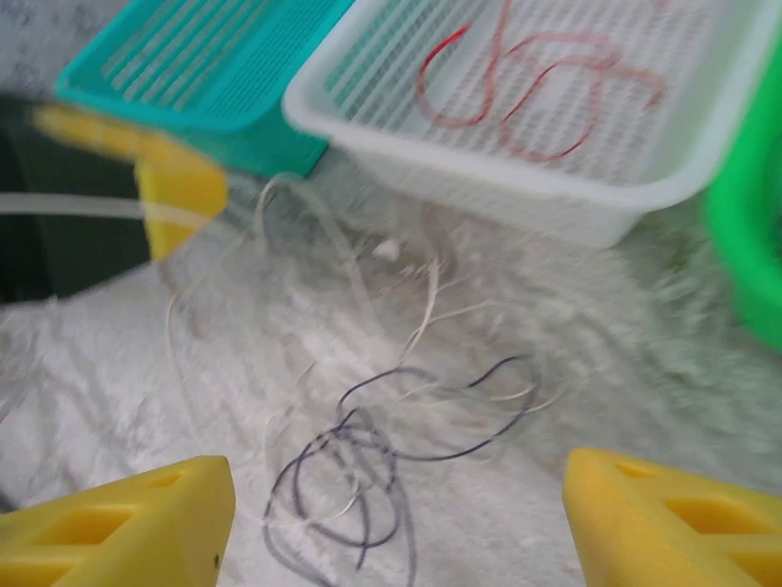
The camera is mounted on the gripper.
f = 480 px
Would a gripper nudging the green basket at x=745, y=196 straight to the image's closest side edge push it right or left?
right

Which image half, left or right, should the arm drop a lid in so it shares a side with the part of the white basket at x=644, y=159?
right

